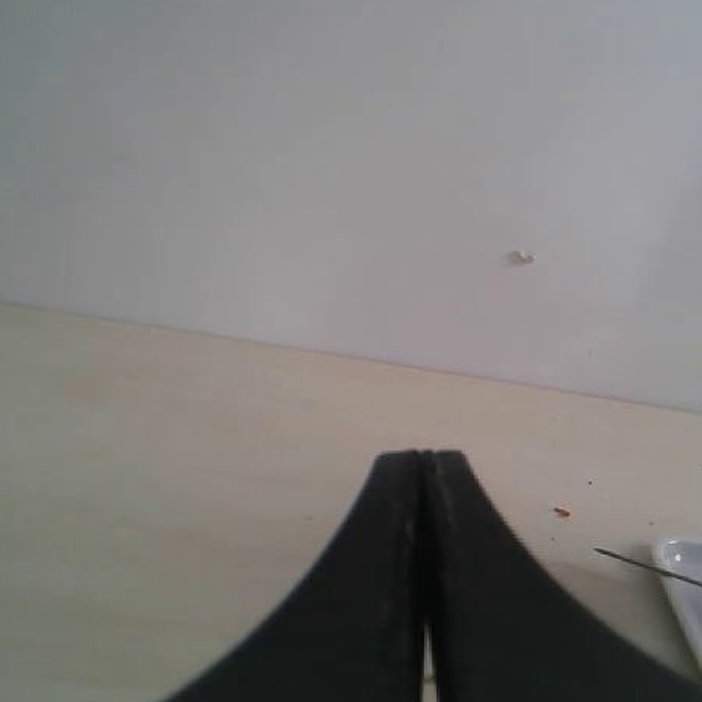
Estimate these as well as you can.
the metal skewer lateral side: right
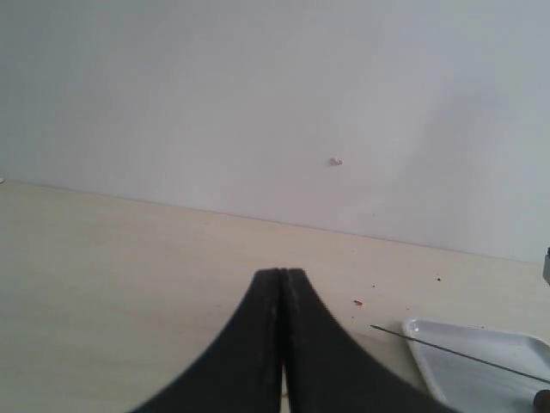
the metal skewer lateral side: right
